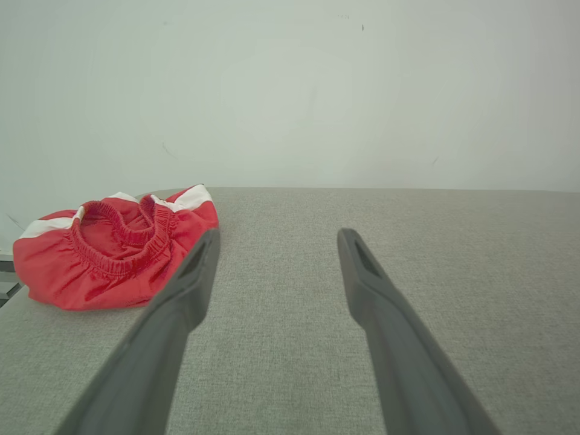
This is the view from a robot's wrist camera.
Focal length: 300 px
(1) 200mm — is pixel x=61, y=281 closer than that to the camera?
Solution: No
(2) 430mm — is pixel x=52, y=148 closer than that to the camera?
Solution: No
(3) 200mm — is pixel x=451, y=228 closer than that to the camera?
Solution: No
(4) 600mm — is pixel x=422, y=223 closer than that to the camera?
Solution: Yes
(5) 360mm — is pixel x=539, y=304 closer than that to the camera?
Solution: Yes
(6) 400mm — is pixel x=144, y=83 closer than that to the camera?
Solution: No
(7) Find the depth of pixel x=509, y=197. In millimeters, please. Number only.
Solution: 451
